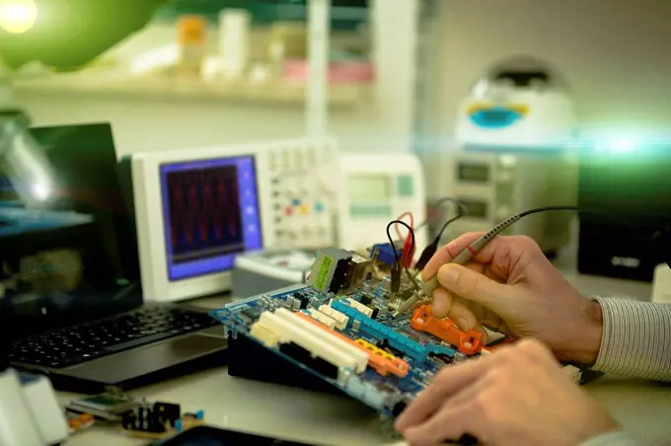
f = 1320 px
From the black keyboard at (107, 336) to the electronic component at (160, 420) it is 23 cm.
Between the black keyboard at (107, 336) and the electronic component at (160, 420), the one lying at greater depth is the black keyboard.
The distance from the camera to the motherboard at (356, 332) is 120 cm.
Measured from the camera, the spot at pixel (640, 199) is 172 cm away.
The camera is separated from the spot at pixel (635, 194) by 173 cm.
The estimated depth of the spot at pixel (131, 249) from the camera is 151 cm.
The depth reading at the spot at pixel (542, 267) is 129 cm.
